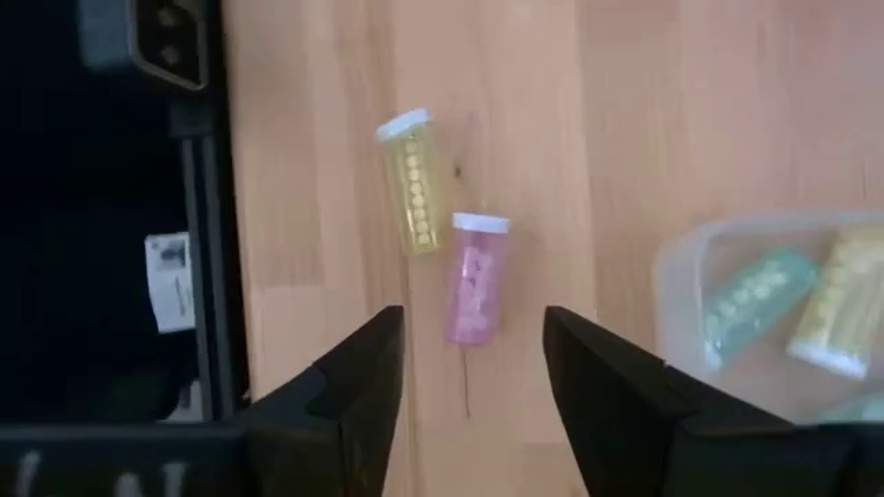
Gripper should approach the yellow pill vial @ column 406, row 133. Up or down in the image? Up
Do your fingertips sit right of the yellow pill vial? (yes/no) Yes
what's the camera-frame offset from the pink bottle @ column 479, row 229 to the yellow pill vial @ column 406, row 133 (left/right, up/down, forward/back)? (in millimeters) Left: 36 mm / up: 51 mm / forward: 17 mm
